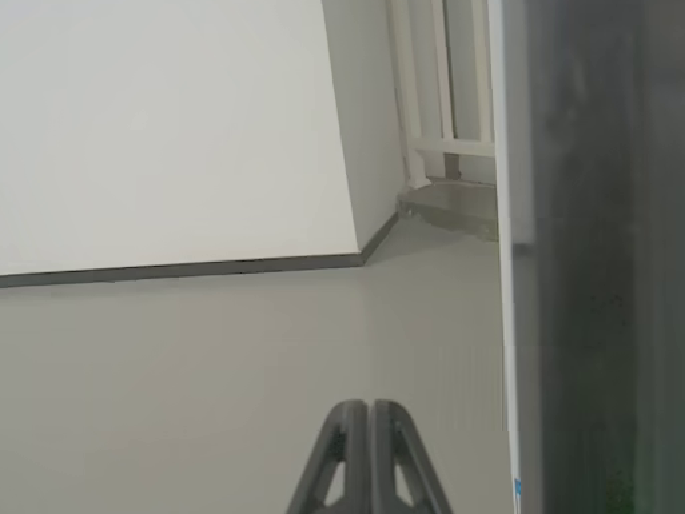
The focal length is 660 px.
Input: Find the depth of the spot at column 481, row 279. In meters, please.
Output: 1.758m.
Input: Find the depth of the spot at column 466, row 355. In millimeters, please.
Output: 1344mm.
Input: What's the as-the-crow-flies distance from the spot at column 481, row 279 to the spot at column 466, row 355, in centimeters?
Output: 45.1cm.
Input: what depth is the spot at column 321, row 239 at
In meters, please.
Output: 1.761m.
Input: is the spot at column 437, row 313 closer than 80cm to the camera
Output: No.
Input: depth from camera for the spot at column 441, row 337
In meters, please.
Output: 1.455m.
